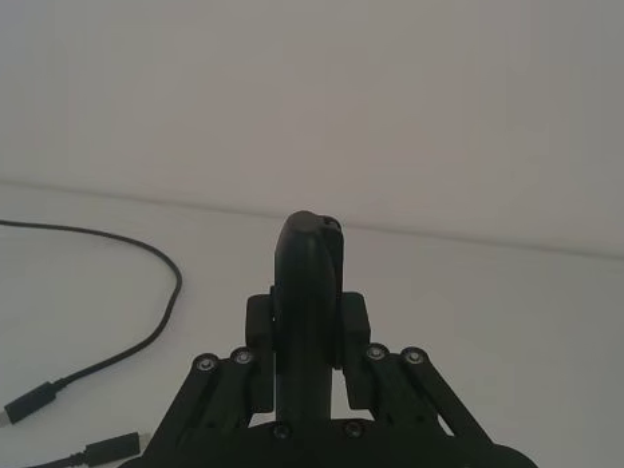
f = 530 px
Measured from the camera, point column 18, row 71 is 59.0 centimetres away.
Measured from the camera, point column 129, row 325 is 36.7 centimetres away.
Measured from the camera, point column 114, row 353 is 34.1 centimetres away.
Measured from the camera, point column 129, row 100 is 58.5 centimetres away.
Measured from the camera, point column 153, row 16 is 53.1 centimetres away.
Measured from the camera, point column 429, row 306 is 40.1 centimetres away.
